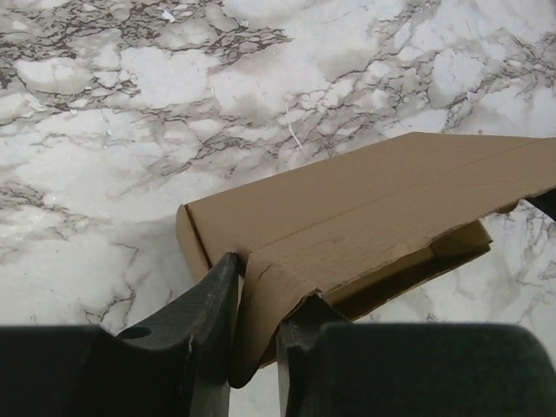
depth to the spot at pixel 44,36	23 cm.
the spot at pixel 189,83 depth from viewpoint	26 cm.
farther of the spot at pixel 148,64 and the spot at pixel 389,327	The spot at pixel 148,64.
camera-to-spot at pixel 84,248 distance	23 cm.
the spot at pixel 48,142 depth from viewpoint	22 cm.
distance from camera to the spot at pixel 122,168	24 cm.
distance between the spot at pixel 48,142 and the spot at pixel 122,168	4 cm.
